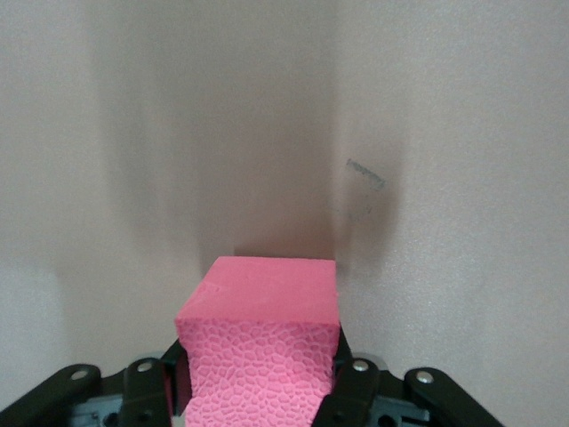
**Say the depth of the point at (144, 143).**
It's roughly 17.4 cm from the lens.

**For this image, determine the depth of the point at (322, 80).**
It's 15.2 cm away.

**How far into the scene is the point at (257, 338), counting from the camera?**
Roughly 11.6 cm from the viewpoint.

**Quick one: depth of the point at (249, 263)?**
Somewhere near 16.0 cm.

**From the camera, how far is the point at (271, 286)?**
13.6 cm.

